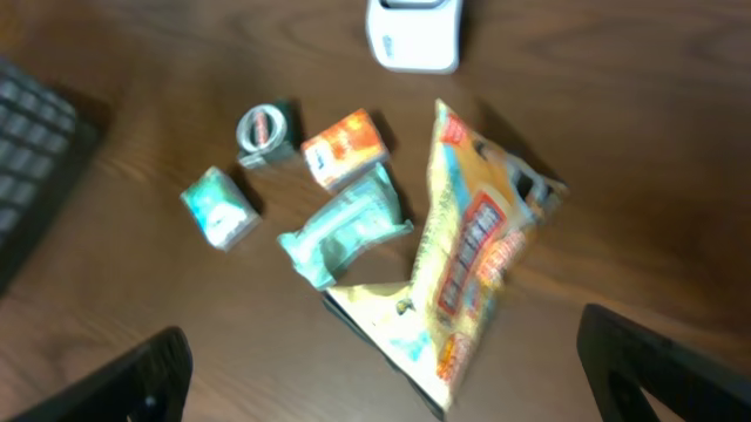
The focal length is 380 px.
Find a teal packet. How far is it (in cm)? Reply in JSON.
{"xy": [358, 220], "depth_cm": 33.6}
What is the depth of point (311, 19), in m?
0.484
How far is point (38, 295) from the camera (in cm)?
46.6
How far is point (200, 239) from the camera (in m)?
0.423
